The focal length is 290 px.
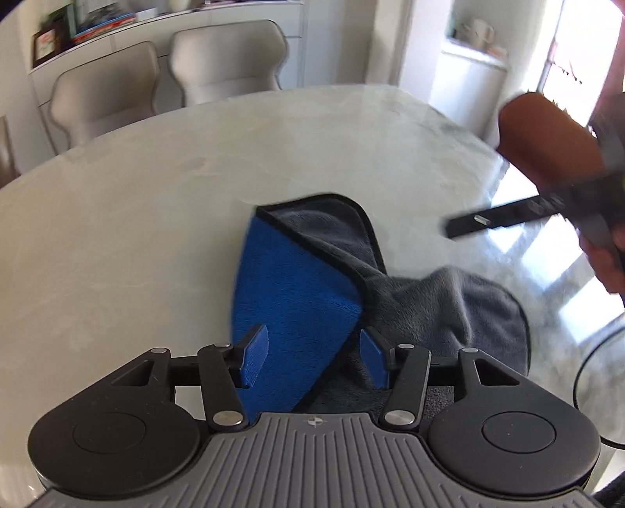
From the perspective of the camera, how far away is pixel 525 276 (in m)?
0.30

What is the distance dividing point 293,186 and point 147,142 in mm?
302

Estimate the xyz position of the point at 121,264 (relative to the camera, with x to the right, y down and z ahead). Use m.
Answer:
(-0.210, 0.001, 0.270)

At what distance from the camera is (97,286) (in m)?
0.25

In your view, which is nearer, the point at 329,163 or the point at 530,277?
the point at 530,277

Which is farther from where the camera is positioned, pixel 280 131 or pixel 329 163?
pixel 280 131

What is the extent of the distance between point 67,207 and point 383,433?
1.597 feet

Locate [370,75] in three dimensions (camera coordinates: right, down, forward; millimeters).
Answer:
(305, -1015, 1322)

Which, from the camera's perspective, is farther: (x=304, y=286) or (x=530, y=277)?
(x=530, y=277)

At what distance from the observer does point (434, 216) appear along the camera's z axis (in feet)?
1.13

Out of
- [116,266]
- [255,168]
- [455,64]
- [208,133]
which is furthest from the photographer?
[455,64]

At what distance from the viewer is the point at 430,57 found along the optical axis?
1.11 meters

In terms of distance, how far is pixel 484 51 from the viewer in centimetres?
151.6

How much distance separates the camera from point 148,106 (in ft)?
2.71

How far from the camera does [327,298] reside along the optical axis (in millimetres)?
229

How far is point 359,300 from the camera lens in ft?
0.74

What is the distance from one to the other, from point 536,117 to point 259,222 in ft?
3.07

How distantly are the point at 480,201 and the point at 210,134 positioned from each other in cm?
44.3

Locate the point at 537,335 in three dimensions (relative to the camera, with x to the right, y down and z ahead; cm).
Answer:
(24.7, 7.9, 24.8)

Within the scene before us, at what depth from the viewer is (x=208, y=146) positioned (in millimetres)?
415

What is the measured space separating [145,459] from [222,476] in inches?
0.66

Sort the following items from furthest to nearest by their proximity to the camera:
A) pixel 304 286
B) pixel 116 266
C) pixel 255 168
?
pixel 255 168, pixel 116 266, pixel 304 286

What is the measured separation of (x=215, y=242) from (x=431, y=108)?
60.2 cm
